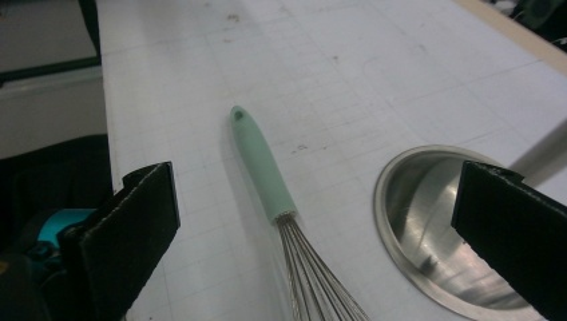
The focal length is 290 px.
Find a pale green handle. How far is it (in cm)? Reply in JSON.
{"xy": [257, 155], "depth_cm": 23.2}
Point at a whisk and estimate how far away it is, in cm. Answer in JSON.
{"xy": [324, 301], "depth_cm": 19.1}
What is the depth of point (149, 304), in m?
0.186
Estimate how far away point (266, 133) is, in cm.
27.6
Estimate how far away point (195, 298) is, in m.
0.189
